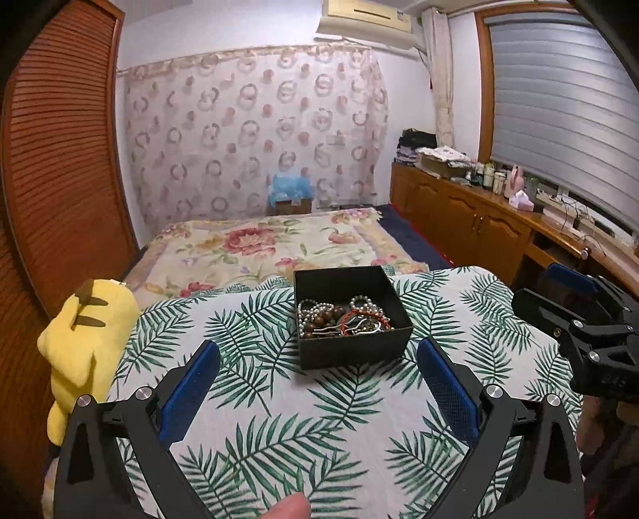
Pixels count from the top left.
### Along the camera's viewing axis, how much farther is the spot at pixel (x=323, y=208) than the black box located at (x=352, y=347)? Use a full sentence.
The extra depth of the spot at pixel (x=323, y=208) over the black box located at (x=352, y=347) is 1.97 m.

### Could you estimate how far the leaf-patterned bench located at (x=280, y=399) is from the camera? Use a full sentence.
The range from the camera to the leaf-patterned bench located at (x=280, y=399) is 0.24 m.

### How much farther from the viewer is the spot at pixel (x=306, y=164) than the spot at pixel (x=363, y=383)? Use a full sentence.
The depth offset of the spot at pixel (x=306, y=164) relative to the spot at pixel (x=363, y=383) is 1.75 m.

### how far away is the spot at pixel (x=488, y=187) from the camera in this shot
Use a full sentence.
The spot at pixel (x=488, y=187) appears at a camera distance of 1.43 m.

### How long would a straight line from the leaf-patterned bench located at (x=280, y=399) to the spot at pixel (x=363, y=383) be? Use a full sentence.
The leaf-patterned bench located at (x=280, y=399) and the spot at pixel (x=363, y=383) sit about 0.09 m from each other.

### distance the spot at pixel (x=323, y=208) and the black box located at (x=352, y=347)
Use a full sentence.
Measured in 3D, the distance from the spot at pixel (x=323, y=208) to the black box located at (x=352, y=347) is 2.08 m.

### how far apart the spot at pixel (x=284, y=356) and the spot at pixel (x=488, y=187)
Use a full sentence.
The distance separating the spot at pixel (x=284, y=356) and the spot at pixel (x=488, y=187) is roughly 1.88 m.

